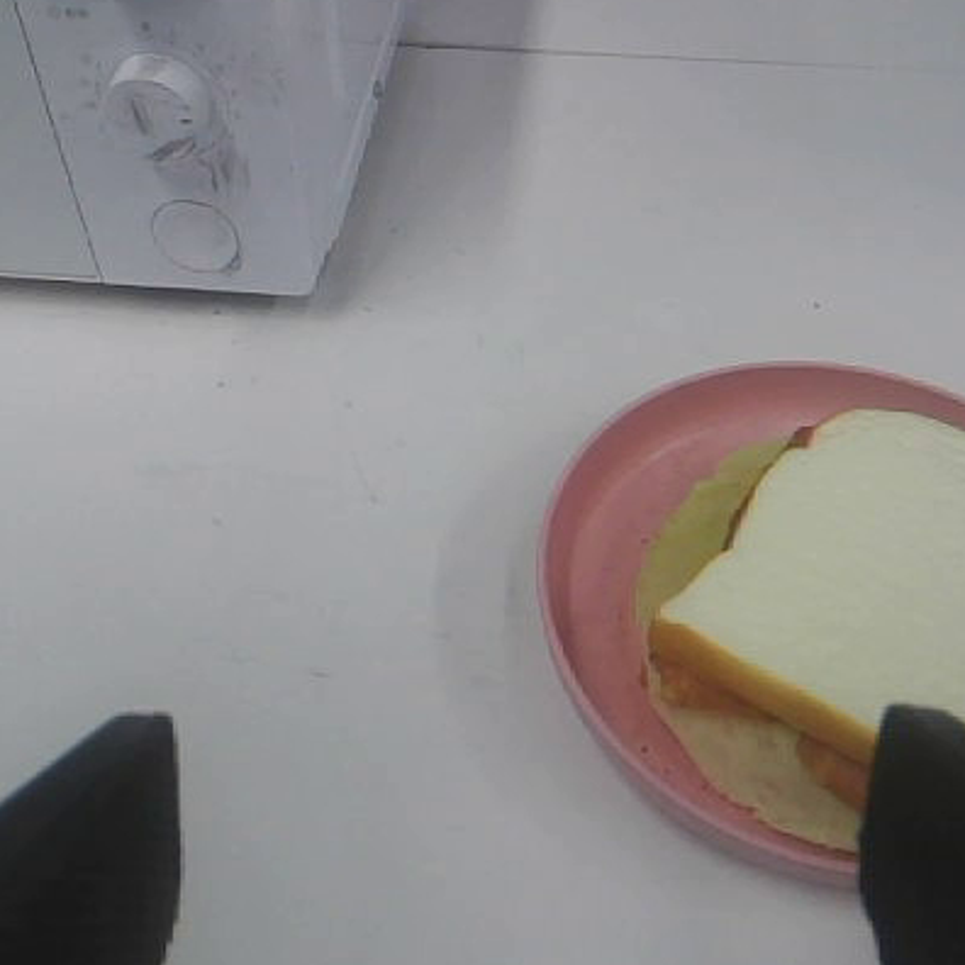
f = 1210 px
Counting only the direction the gripper points, the sandwich located at [878, 576] is ahead of the jaw tips by 24 centimetres.
From the fingertips, the distance to the pink plate located at [600, 532] comes to 33 centimetres.
To line up with the sandwich located at [878, 576], the gripper must shift right.
